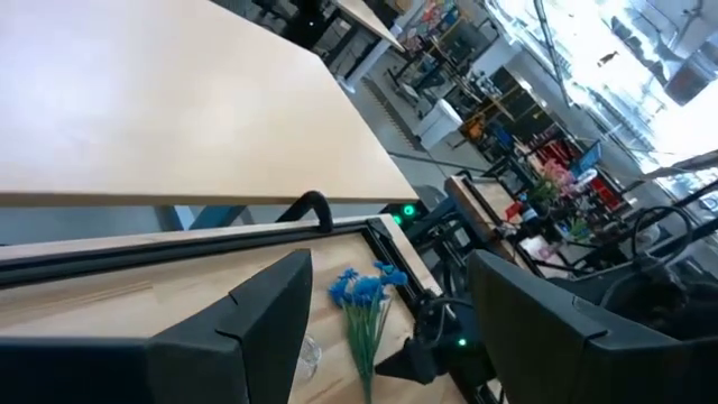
[request] Is the spot at column 168, row 309 in front of the spot at column 515, row 61, as seen from the camera?
[reply] yes
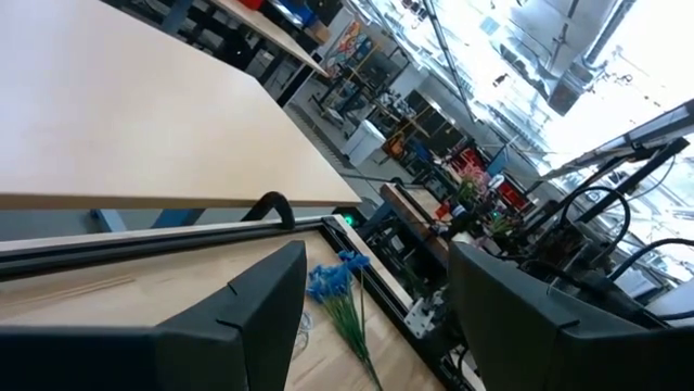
[request] Is the spot at column 394, row 256 in front of the spot at column 227, row 259, as seen from the camera?
[reply] no
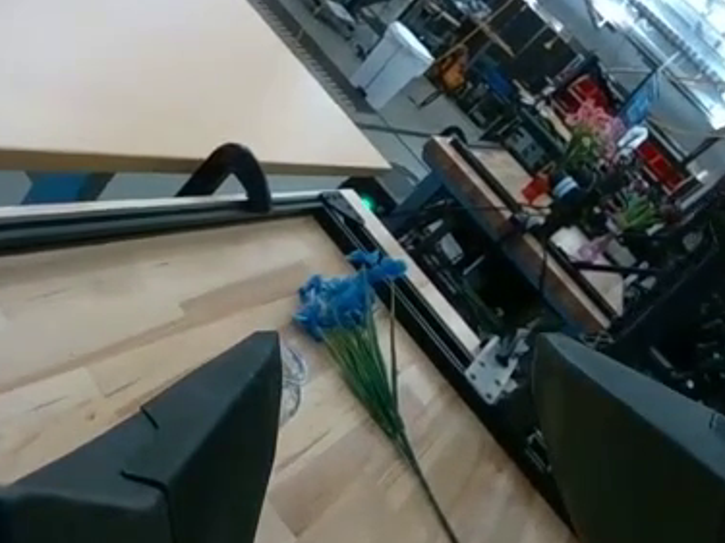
[request] Is the spot at column 171, row 354 in front of the spot at column 401, row 147, as seen from the camera?
[reply] yes
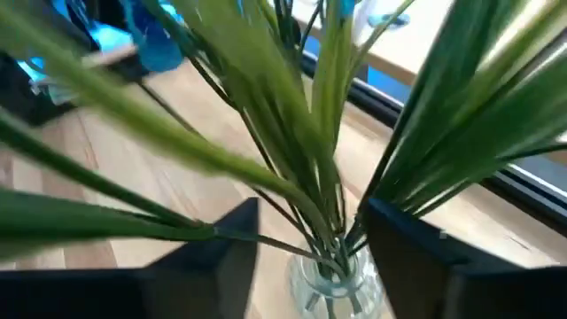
[request] Is the spot at column 454, row 234 in front of the spot at column 456, row 177, as seen from the camera?
[reply] no
